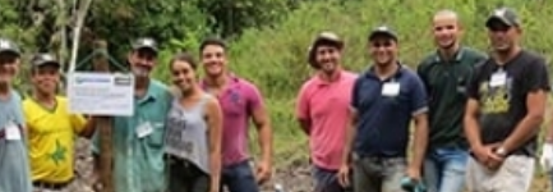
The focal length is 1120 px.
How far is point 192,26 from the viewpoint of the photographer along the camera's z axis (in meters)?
15.3

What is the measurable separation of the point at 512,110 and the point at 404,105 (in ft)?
2.03

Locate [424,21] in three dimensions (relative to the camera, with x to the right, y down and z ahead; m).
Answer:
(1.86, -0.94, 14.18)

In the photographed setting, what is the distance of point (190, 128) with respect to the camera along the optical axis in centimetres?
596

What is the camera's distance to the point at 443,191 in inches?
244

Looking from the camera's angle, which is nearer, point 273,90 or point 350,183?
point 350,183

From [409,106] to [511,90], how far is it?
0.60 meters

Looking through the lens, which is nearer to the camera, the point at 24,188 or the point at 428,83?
the point at 24,188

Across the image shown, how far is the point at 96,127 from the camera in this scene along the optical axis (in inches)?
232

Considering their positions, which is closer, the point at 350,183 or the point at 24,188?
the point at 24,188

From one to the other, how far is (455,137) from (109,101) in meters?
1.93

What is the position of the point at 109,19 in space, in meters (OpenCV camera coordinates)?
(-2.15, -0.98, 14.33)

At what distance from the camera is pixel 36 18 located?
519 inches

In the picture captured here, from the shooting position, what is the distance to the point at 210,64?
6.19 m

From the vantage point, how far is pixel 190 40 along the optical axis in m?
14.5

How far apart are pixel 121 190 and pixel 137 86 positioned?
22.0 inches

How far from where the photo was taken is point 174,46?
1447cm

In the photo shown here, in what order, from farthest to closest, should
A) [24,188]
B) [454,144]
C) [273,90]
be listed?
[273,90] → [454,144] → [24,188]

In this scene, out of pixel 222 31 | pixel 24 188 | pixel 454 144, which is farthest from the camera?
pixel 222 31

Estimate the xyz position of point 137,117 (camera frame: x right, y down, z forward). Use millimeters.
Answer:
(-741, 112, 5937)

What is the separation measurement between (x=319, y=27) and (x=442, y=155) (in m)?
8.87

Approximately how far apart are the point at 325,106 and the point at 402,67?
0.54 metres

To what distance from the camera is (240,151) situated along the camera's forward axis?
6.28 meters
